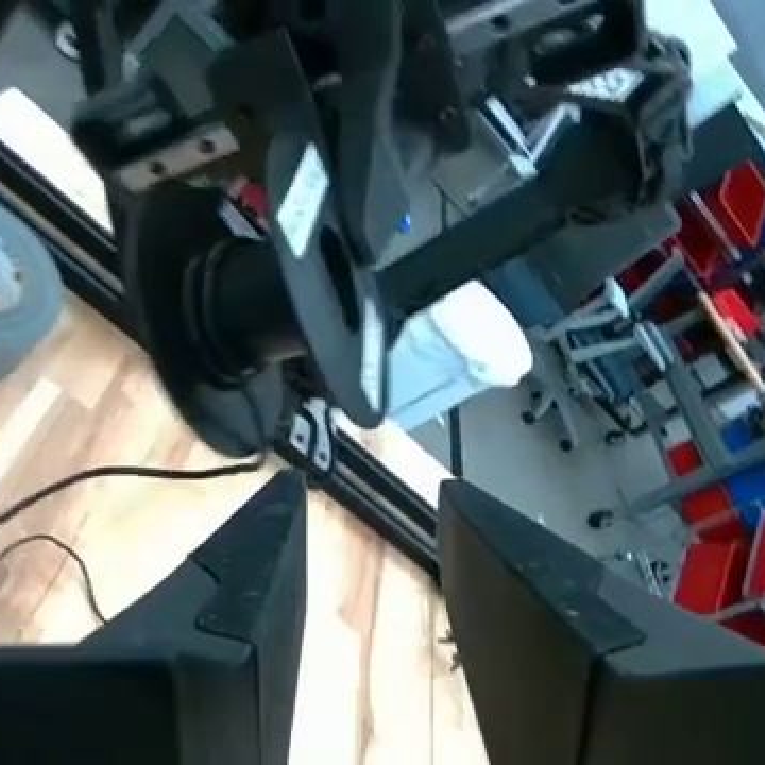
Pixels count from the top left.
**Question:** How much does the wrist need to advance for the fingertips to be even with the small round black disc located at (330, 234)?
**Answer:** 7.7 centimetres

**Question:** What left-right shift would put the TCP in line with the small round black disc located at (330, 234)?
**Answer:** left: 0.6 centimetres

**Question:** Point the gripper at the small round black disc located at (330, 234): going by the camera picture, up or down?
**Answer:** up

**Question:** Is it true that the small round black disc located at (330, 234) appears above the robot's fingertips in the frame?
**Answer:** yes

